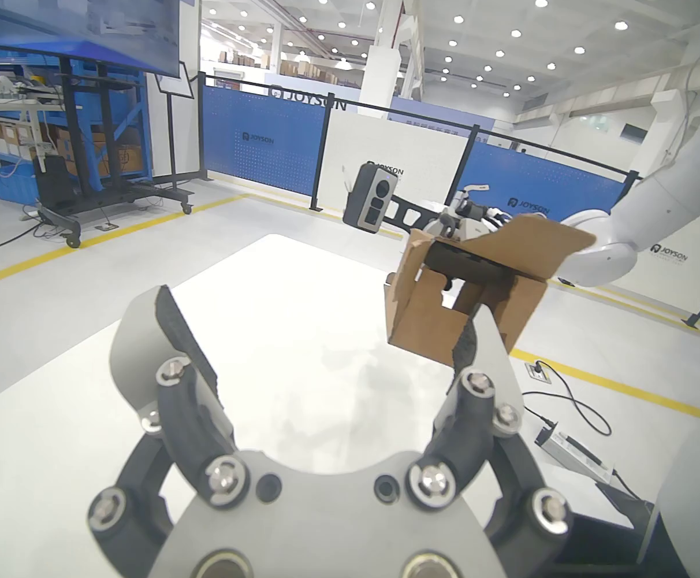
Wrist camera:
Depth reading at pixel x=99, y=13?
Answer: 1.23 m, roughly.
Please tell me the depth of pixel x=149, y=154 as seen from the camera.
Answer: Roughly 2.52 m from the viewpoint.
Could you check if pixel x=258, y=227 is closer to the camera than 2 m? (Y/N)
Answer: N
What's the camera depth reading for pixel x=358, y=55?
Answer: Depth: 4.76 m.
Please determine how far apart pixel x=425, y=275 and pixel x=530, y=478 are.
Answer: Close to 0.13 m.
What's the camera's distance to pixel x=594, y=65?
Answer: Around 4.41 m.
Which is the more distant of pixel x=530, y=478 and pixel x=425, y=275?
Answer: Pixel x=425, y=275.
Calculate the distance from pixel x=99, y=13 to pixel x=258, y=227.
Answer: 1.62 m or so.
